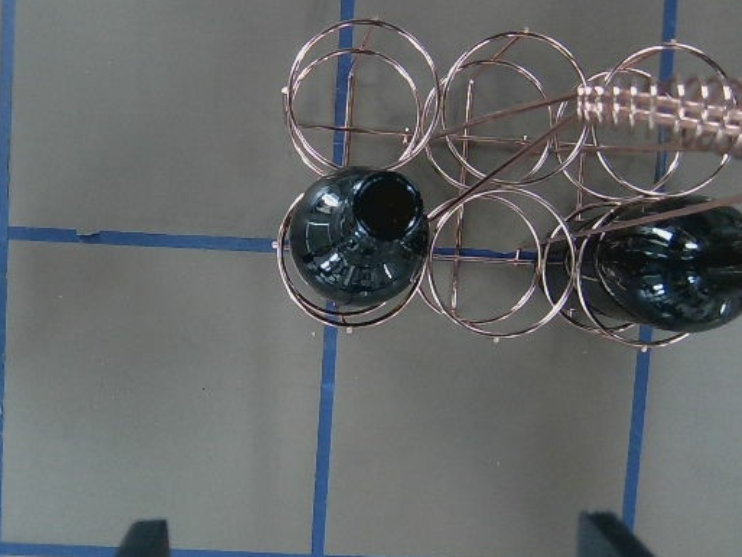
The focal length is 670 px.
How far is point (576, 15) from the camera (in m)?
0.486
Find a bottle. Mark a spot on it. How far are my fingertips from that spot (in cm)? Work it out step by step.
Where the fingertips would meet: at (370, 530), depth ≈ 16.0 cm
Bottle: at (360, 225), depth ≈ 24.0 cm
Forward = object depth − fingertip depth = 24.0 − 16.0 = 8.0 cm
Right of the fingertips ≈ 0.2 cm
Down from the fingertips ≈ -7.9 cm
Straight-line distance = √(forward² + right² + down²) = √(8.0² + 0.2² + (-7.9)²) = 11.2 cm
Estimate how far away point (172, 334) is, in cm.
49.5
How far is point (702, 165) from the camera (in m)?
0.498
